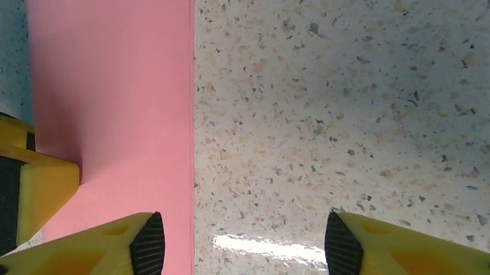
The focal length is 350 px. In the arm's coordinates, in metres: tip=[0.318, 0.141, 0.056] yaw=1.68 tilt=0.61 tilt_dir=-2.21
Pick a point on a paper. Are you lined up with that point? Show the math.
Paper: at (111, 7)
Going straight down, the gripper lands at: (300, 182)
Gap right in the image ≈ -0.099 m
Gap up in the image ≈ 0.078 m
Image right, in the arm's axes = (cos(yaw), sin(yaw)) = (cos(1.68), sin(1.68)) = (-0.109, 0.994)
Image up, in the arm's axes = (-sin(yaw), cos(yaw)) = (-0.994, -0.109)
Move = gap right × image right + gap up × image up = -0.099 × (-0.109, 0.994) + 0.078 × (-0.994, -0.109) = (-0.067, -0.107) m
Target = tip + move = (0.318, 0.141) + (-0.067, -0.107) = (0.251, 0.034) m
Distance to move = √((-0.067)² + (-0.107)²) = 0.126 m
Lined up (within 0.02 m)? 0.126 ≥ 0.02, so no
